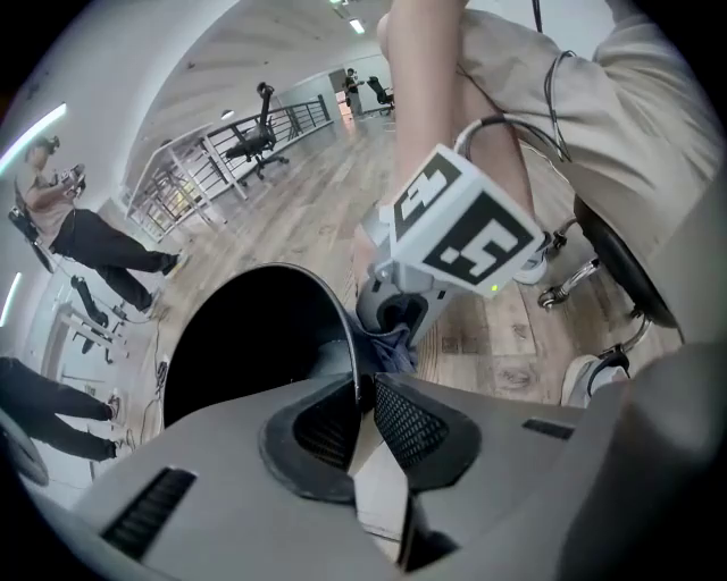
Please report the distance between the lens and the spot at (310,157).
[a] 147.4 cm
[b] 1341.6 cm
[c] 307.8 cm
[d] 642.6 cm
[a] 147.4 cm
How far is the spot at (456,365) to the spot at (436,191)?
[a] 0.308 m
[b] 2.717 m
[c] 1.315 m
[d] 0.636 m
[a] 0.308 m
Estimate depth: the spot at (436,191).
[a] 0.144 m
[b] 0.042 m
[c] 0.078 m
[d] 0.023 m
[c] 0.078 m
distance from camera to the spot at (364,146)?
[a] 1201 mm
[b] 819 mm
[a] 1201 mm
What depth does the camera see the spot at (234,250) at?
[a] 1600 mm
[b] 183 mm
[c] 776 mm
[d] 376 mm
[c] 776 mm
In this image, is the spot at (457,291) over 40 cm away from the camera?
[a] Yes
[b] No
[b] No
